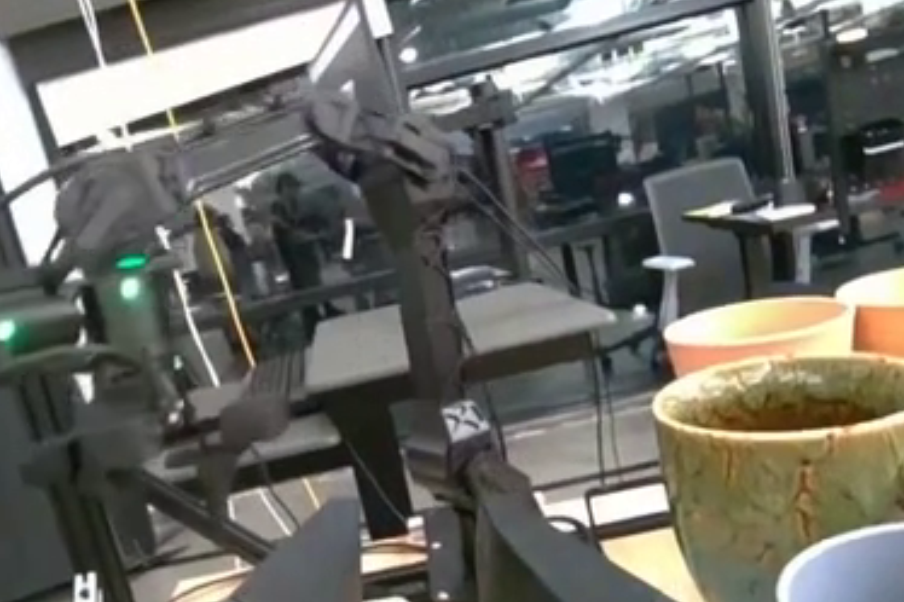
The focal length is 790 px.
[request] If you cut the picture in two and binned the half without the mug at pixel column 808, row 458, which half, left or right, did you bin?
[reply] left
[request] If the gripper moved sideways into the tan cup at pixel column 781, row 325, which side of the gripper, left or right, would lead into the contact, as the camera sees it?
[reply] right
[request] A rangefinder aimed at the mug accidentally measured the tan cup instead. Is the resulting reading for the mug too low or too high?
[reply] too high
